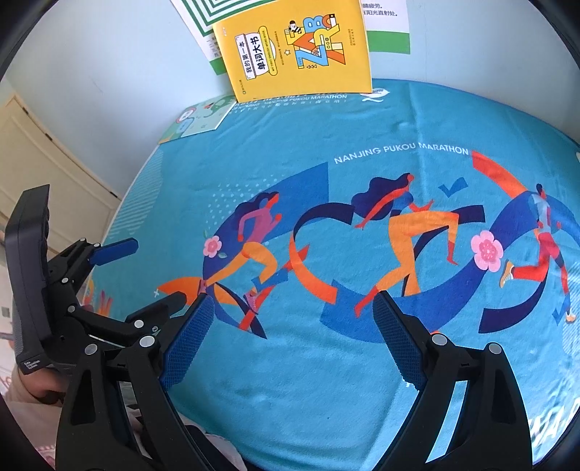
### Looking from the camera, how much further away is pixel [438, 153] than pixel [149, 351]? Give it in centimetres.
With pixel [149, 351] set to zero depth, pixel [438, 153] sits at 19.0 centimeters.

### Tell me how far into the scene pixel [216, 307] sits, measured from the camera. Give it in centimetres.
Pixel [216, 307] appears at a camera distance of 25.0 centimeters.

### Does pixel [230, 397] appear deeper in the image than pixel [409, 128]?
No.

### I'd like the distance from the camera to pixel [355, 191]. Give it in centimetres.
The camera sees pixel [355, 191] at a depth of 26.5 centimeters.

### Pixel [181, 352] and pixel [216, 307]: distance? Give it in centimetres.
Straight-line distance, pixel [181, 352] to pixel [216, 307]: 18.6 centimeters.

